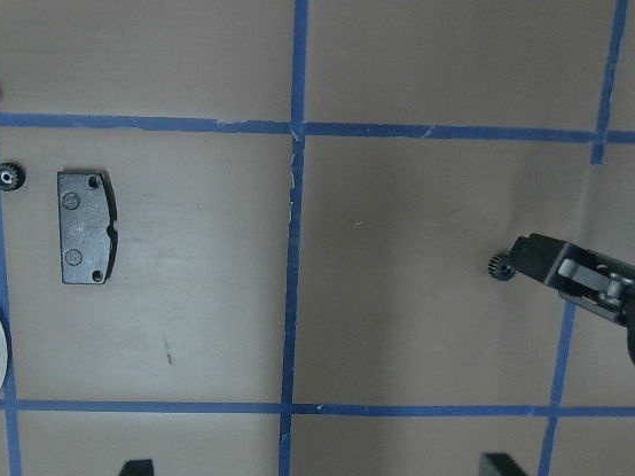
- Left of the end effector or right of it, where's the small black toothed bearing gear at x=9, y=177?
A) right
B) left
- B
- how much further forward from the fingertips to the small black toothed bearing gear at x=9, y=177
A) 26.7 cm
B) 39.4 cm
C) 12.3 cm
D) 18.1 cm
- A
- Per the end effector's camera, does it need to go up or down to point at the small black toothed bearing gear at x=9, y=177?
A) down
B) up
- B
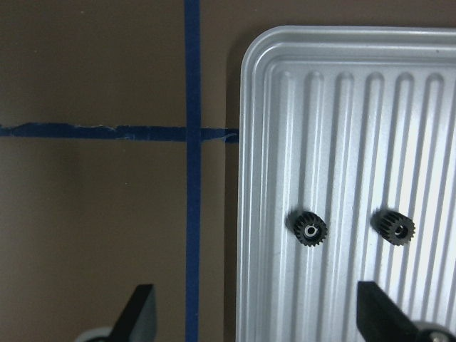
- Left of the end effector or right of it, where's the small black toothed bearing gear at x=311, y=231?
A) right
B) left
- A
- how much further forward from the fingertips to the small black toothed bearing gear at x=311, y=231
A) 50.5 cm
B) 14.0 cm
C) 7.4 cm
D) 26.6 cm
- C
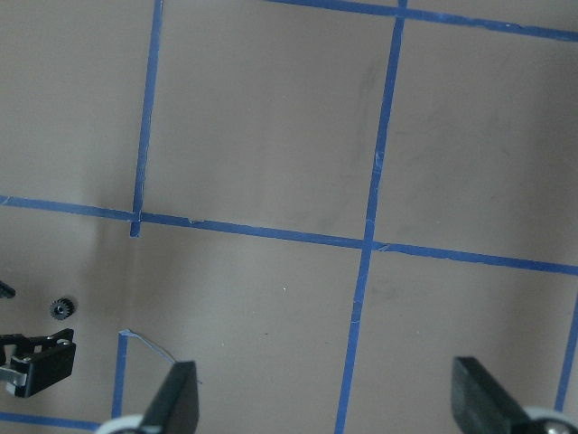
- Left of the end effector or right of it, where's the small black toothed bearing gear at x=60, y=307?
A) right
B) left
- B
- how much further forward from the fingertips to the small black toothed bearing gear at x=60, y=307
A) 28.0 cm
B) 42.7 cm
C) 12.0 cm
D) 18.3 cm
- A
